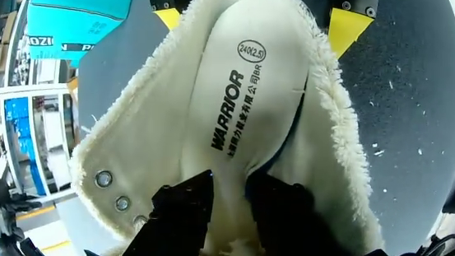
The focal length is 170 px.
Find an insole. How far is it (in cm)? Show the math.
Position in the image: (248, 90)
Endpoints: (192, 96), (291, 123)
Apparent span = sqrt((291 - 192)**2 + (123 - 96)**2) = 103 px
Actual span ~ 5.6 cm
Depth = focal length * actual span / apparent span = 170 * 5.6 / 103 = 9.2 cm
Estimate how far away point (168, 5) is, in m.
0.087
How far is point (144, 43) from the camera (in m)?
0.170
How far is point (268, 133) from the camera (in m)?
0.093
